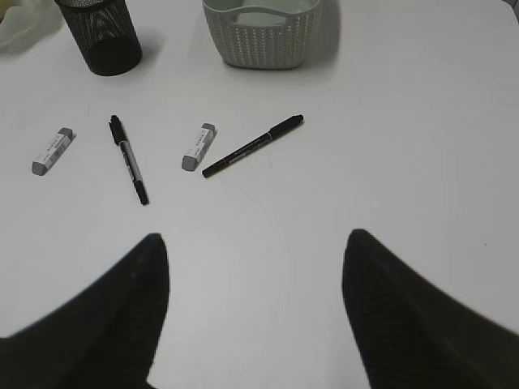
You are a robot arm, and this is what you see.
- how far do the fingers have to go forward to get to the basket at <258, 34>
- About 403 mm.
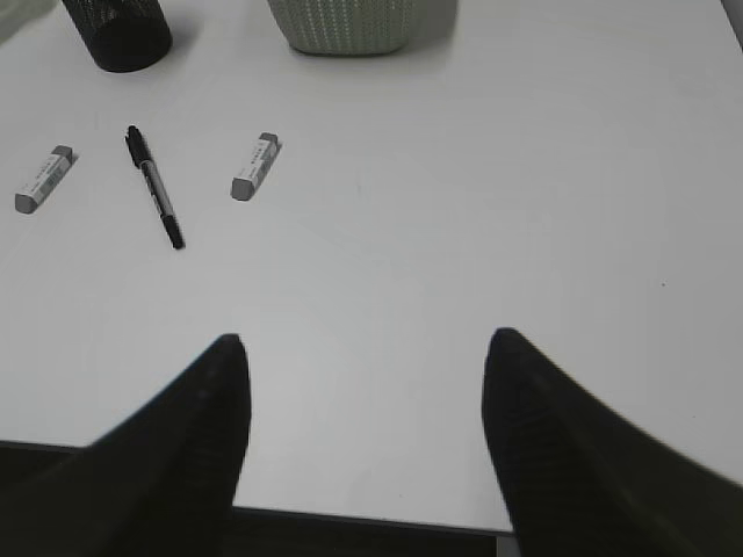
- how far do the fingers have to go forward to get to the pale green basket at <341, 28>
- About 432 mm.
